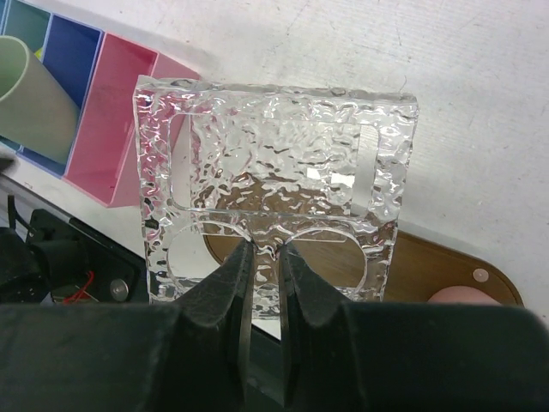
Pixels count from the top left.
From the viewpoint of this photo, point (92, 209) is 46.1 cm away.
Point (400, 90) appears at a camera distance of 31.5 cm.
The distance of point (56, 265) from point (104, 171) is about 12.9 cm.
